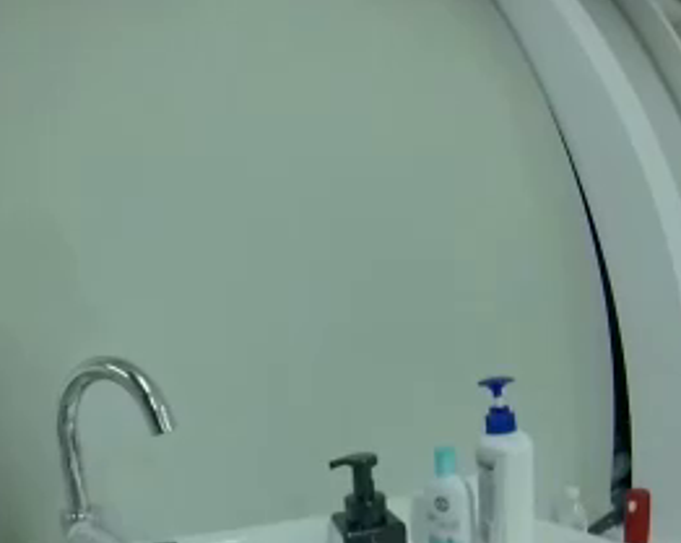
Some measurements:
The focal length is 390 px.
The spot at (29,245) has a depth from the camera of 535 millimetres.
In this image, the depth of the spot at (55,300) is roughly 528 millimetres.
Comparing the spot at (295,100) and the spot at (269,391), the more distant object is the spot at (295,100).
